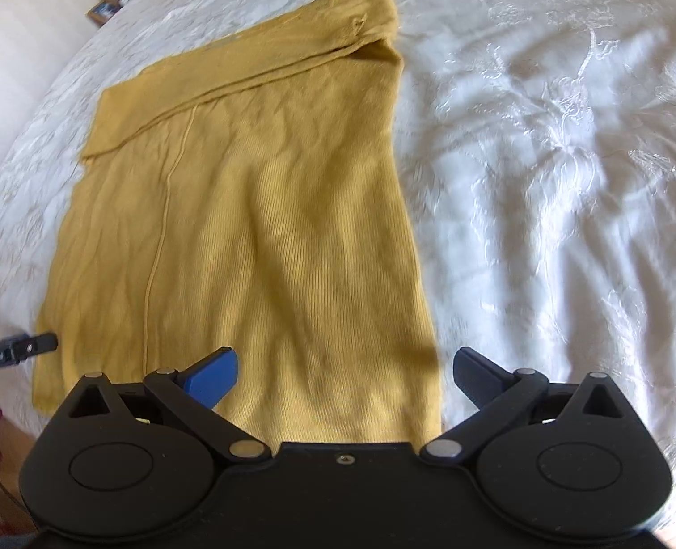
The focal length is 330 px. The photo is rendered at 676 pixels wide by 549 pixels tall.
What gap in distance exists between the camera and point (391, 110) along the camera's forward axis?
0.204 meters

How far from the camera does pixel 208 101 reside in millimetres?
281

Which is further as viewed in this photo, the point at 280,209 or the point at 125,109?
the point at 125,109

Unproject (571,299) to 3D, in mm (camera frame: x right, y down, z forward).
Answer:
(125, 13, 146)

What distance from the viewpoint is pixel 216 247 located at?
0.668 ft

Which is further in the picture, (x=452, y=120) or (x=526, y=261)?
(x=452, y=120)

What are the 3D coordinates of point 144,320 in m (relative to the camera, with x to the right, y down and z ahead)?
(-0.138, 0.033, 0.206)

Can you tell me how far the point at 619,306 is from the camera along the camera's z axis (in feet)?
0.443

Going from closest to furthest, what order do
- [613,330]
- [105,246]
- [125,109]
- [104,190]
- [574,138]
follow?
[613,330] < [574,138] < [105,246] < [104,190] < [125,109]

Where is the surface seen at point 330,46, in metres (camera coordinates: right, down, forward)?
(-0.008, -0.209, 0.254)

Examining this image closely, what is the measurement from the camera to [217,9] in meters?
0.409

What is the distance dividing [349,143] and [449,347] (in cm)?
13.8

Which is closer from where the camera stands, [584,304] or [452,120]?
[584,304]

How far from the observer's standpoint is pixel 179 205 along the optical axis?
23.3cm

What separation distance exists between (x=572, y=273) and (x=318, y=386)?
0.491ft

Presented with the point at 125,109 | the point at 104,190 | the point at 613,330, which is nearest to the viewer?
the point at 613,330

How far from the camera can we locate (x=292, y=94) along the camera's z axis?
24.5cm

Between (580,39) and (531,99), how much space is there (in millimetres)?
136

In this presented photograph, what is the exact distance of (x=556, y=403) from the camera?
74 millimetres

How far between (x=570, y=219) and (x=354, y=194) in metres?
0.129

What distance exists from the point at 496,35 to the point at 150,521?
375 mm

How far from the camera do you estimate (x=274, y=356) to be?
170mm

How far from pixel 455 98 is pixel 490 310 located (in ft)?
0.503
